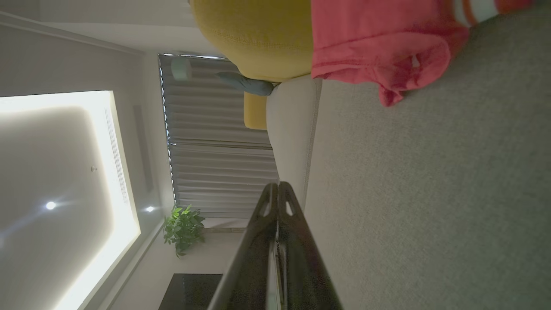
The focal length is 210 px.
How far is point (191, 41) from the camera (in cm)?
215.5
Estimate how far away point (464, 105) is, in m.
0.121
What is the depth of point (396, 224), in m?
0.172
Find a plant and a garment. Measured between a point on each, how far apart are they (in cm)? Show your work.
Plant: pixel (182, 228), depth ≈ 346.5 cm
Garment: pixel (378, 48), depth ≈ 12.9 cm
Gap in the image plane ≈ 187.9 cm
Depth gap = 346.5 - 12.9 = 333.6 cm
Total distance = √(gap in the image plane² + depth gap²) = √(187.9² + 333.6²) = 382.9 cm
